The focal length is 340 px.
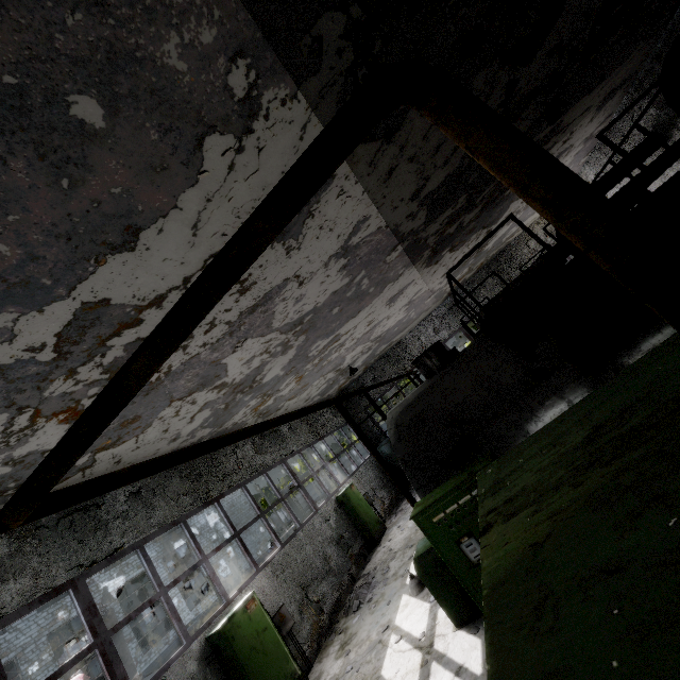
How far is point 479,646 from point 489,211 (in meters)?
11.9

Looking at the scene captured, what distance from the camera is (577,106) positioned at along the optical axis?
9539 mm

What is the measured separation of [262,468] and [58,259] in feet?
35.9

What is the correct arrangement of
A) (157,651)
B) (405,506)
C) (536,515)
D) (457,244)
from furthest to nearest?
(157,651) → (405,506) → (457,244) → (536,515)

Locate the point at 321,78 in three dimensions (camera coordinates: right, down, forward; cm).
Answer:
(-21, -291, 378)

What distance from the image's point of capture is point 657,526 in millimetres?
870

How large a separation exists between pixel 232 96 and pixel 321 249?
3.46 m

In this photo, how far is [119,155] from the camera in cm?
309

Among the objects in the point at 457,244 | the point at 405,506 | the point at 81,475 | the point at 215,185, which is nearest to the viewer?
the point at 215,185

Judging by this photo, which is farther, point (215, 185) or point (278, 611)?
point (278, 611)

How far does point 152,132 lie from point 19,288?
82.2 inches

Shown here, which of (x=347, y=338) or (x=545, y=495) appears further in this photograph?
(x=347, y=338)

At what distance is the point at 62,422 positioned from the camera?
564 centimetres

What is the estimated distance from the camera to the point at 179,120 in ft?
10.4

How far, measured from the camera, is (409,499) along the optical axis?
5820mm

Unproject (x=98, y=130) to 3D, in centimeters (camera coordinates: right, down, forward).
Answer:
(-202, -175, 284)

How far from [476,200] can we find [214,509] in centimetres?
4072

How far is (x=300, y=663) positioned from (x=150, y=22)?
12.4m

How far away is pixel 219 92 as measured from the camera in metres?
3.22

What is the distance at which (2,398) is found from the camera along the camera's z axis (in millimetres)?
4434

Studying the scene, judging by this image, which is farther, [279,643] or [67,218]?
[279,643]

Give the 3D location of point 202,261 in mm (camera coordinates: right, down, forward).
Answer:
(-1952, -1108, 4824)

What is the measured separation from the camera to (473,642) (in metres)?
5.65
